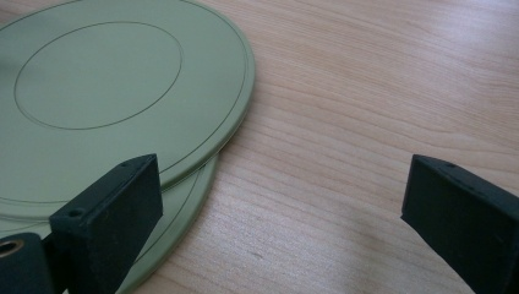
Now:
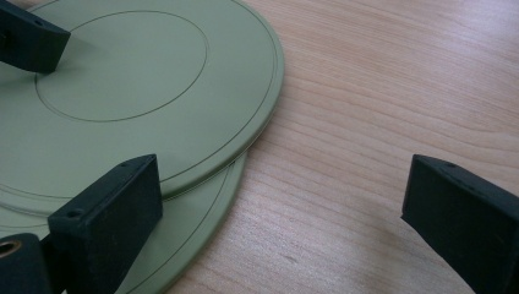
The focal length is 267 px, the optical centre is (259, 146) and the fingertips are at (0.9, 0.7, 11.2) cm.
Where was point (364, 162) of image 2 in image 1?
[329, 163]
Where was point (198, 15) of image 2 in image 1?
[174, 25]
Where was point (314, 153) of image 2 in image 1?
[283, 156]
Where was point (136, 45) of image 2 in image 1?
[113, 55]
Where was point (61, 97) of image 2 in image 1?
[40, 107]
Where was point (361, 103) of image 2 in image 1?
[330, 107]
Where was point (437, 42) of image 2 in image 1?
[404, 48]
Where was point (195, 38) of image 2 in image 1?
[170, 47]
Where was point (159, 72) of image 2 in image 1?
[135, 81]
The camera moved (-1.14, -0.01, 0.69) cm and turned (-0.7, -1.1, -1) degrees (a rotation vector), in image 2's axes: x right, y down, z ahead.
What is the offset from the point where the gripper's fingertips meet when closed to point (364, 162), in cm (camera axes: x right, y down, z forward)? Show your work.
Match in image 1: (329, 163)
Lens distortion: small
Corrected for the turn = (329, 163) rotated by (0.7, 1.1, 1) degrees = (334, 161)
Disparity in x = 334 − 364 = -30 px
Pixels from centre = 334 − 259 = 75 px
Depth = (focal length × move right − pixels from centre × move ahead) ÷ disparity = (267 × (-1.14) − 75 × 0.69) ÷ (-30) = (-304.38 − 51.75) ÷ (-30) = -356.13 ÷ (-30) = 11.9 cm
Right of the camera = (x − centre x) × depth ÷ focal length = (364 − 259) × 11.9 ÷ 267 = 4.7 cm
Down from the camera = (y − centre y) × depth ÷ focal length = (162 − 146) × 11.9 ÷ 267 = 0.7 cm
From the fingertips = (right, down, depth) − fingertips = (4.7, 0.7, 11.9) − (0.9, 0.7, 11.2) = (3.8, 0.0, 0.7) cm
Between the fingers? maybe
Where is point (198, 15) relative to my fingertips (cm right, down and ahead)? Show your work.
Match in image 1: (174, 25)
Lens distortion: small
Corrected for the turn = (174, 25) rotated by (0.7, 1.1, 1) degrees = (181, 20)
Disparity in x = 181 − 198 = -17 px
Pixels from centre = 181 − 259 = -78 px
Depth = (focal length × move right − pixels from centre × move ahead) ÷ disparity = (267 × (-1.14) − (-78) × 0.69) ÷ (-17) = (-304.38 − (-53.82)) ÷ (-17) = -250.56 ÷ (-17) = 14.7 cm
Right of the camera = (x − centre x) × depth ÷ focal length = (198 − 259) × 14.7 ÷ 267 = -3.4 cm
Down from the camera = (y − centre y) × depth ÷ focal length = (15 − 146) × 14.7 ÷ 267 = -7.2 cm
From the fingertips = (right, down, depth) − fingertips = (-3.4, -7.2, 14.7) − (0.9, 0.7, 11.2) = (-4.3, -7.9, 3.5) cm
Between the fingers? no
